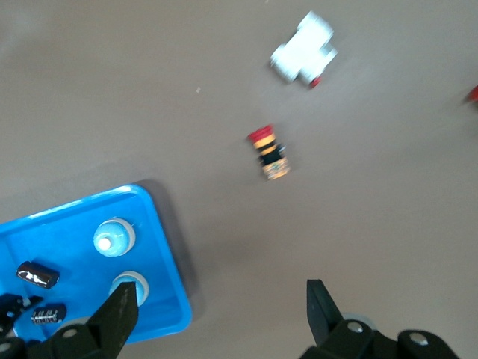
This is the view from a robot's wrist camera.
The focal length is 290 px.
one of the capacitors how wide
I need it in centimeters. No need to be exact.
Answer: 3 cm.
